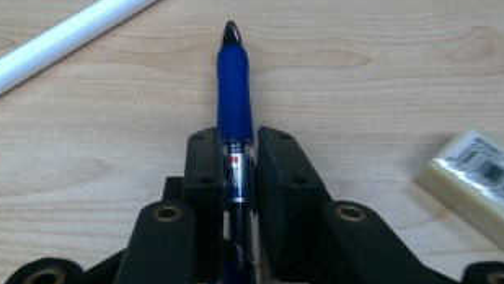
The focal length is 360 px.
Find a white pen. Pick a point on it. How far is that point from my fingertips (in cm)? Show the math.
Where the fingertips would meet: at (231, 163), depth ~ 11.2 cm
White pen: at (25, 54), depth ~ 15.2 cm
Forward = object depth - fingertip depth = 15.2 - 11.2 = 4.0 cm
Right of the fingertips ~ -8.6 cm
Down from the fingertips ~ -4.5 cm
Total distance = sqrt(forward**2 + right**2 + down**2) = sqrt(4.0**2 + (-8.6)**2 + (-4.5)**2) = 10.5 cm
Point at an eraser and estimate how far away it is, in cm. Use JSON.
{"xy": [493, 185], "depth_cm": 9.9}
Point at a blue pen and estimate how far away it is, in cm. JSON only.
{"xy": [232, 77], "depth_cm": 11.9}
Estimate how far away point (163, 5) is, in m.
0.17
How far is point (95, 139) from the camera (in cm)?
13.7
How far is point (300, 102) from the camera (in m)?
0.14
